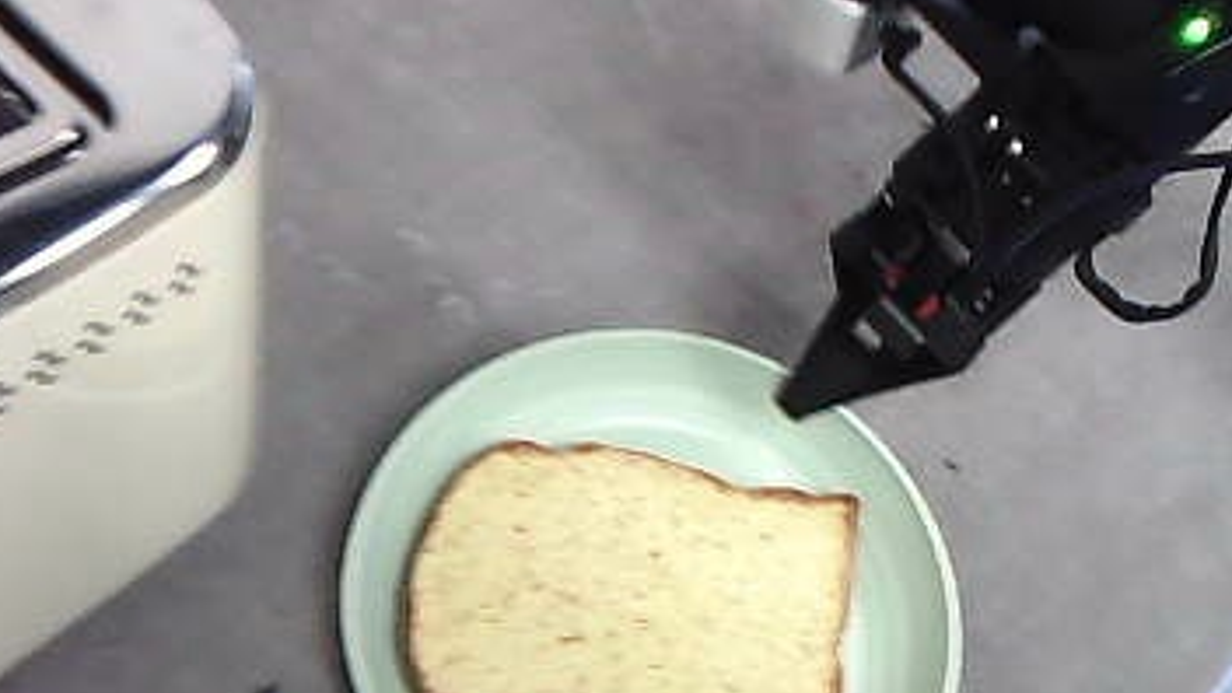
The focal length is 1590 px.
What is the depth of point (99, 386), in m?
0.393
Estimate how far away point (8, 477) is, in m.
0.389
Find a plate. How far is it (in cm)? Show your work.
Position in the image: (670, 393)
Opposite edges: (341, 621), (957, 621)
Apparent size = 957 - 341 = 616 px
True size ≈ 21.1 cm
Depth = focal length × true size / apparent size = 1590 × 21.1 / 616 = 54.5 cm
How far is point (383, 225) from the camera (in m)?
0.608
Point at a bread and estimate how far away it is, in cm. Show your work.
Position in the image: (624, 614)
Opposite edges: (408, 574), (839, 666)
Apparent size = √((839 - 408)² + (666 - 574)²) = 441 px
True size ≈ 14.5 cm
Depth = focal length × true size / apparent size = 1590 × 14.5 / 441 = 52.3 cm
